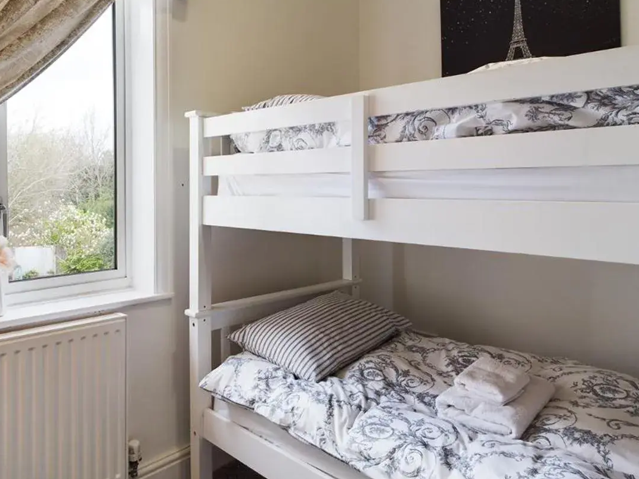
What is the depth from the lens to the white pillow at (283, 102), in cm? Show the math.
Opposite edges: (242, 109), (322, 95)
Real size across the line of sight ≈ 29.8 cm
Apparent size = sqrt((322 - 242)^2 + (109 - 95)^2) = 81 px
Focal length ≈ 500 px
Depth = focal length * real size / apparent size = 500 * 29.8 / 81 = 184.0 cm
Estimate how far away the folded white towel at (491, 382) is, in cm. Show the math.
Opposite edges: (464, 369), (520, 393)
Real size across the line of sight ≈ 17.7 cm
Apparent size = sqrt((520 - 464)^2 + (393 - 369)^2) = 61 px
Depth = focal length * real size / apparent size = 500 * 17.7 / 61 = 145.1 cm
